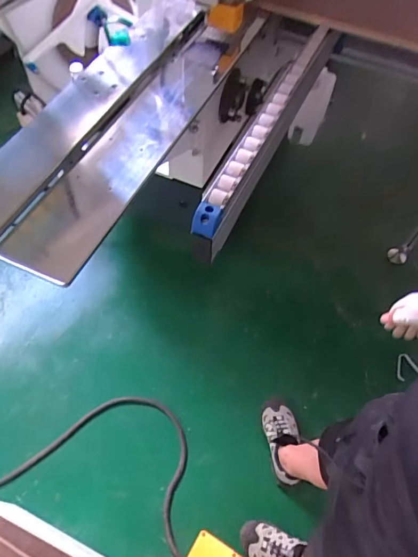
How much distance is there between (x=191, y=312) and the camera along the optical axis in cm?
158.6

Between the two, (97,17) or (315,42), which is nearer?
(315,42)

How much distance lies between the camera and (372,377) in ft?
5.14

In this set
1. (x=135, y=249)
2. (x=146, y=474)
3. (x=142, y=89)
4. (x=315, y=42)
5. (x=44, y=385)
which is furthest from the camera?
(x=135, y=249)

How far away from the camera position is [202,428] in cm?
148.6

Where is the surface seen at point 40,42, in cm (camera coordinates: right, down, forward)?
(-69.0, -97.0, 172.5)

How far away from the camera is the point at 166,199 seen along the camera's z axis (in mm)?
1229

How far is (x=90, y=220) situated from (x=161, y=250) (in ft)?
0.99

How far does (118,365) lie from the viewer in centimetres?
152.3

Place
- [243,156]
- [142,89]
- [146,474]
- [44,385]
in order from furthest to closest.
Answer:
[44,385] → [146,474] → [142,89] → [243,156]

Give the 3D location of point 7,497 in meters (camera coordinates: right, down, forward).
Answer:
(-0.612, 0.665, 1.278)

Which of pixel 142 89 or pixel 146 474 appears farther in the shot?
pixel 146 474

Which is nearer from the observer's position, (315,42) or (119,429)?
(315,42)

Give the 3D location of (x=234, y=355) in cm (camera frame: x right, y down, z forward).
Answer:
(9.7, 29.0, 156.9)

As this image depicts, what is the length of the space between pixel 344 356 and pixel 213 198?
3.582 feet

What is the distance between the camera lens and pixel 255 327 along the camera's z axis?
159.2cm

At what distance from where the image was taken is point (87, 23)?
66.68 inches

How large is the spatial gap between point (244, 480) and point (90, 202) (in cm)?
110.9

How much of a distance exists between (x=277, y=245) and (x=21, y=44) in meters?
1.34

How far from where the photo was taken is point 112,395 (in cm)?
149.9

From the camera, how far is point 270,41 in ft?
4.04

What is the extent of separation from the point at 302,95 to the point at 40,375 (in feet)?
4.08

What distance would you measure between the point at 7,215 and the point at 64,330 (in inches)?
22.67
